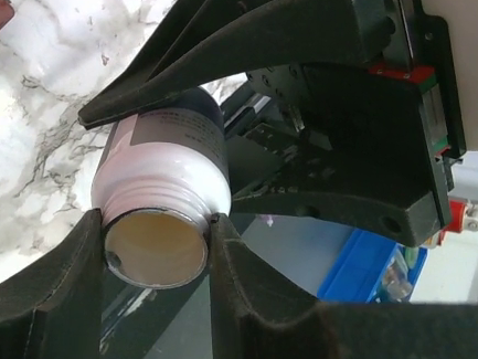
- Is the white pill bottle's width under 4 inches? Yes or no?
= yes
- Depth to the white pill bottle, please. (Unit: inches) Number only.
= 5.3
